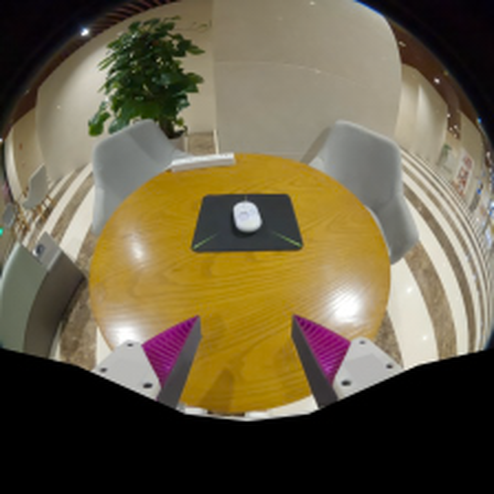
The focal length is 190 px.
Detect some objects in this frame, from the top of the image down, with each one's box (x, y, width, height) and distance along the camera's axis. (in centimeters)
- gray chair: [93, 119, 97, 117], 100.7 cm
- gray chair: [309, 121, 110, 141], 93.5 cm
- black mouse pad: [192, 194, 110, 57], 45.5 cm
- white computer mouse: [234, 201, 28, 33], 43.8 cm

